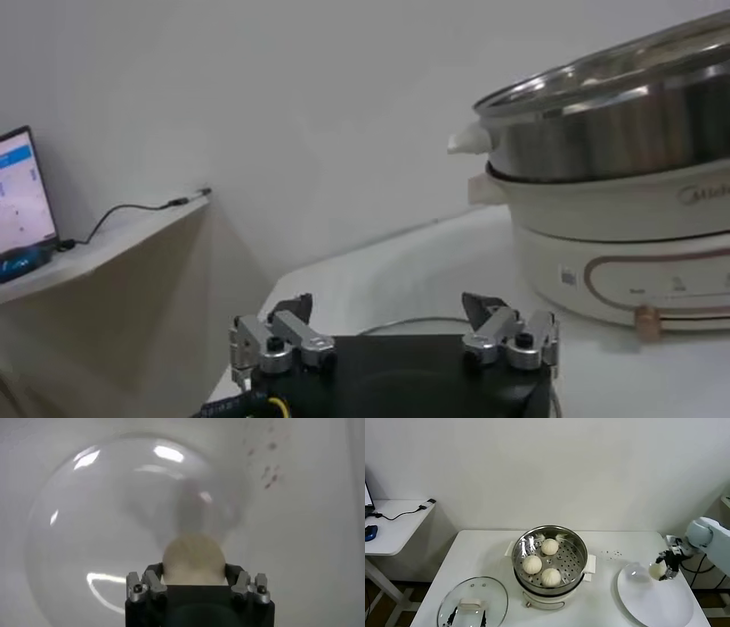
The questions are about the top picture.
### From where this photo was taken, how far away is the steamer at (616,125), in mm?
about 261 millimeters

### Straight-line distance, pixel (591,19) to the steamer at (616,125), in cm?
about 49.7 centimeters

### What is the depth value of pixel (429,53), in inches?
about 25.9 inches

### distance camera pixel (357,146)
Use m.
about 0.716 meters

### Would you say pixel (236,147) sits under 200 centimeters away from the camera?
yes

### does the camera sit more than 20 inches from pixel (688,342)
no

